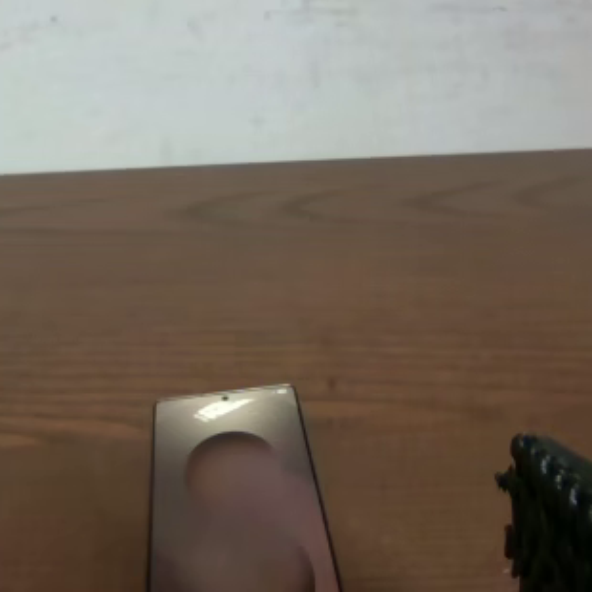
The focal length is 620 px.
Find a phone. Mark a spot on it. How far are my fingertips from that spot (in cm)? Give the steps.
Where the fingertips would meet: pixel (247, 468), depth ≈ 9.5 cm
Phone: pixel (241, 541), depth ≈ 26.9 cm
Ahead = object depth − fingertip depth = 26.9 − 9.5 = 17.4 cm
Right of the fingertips ≈ -0.4 cm
Down from the fingertips ≈ 9.3 cm
Total distance = √(ahead² + right² + down²) = √(17.4² + (-0.4)² + 9.3²) = 19.7 cm
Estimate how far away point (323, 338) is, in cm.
38.4
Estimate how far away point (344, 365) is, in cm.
36.3
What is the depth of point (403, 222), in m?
0.511
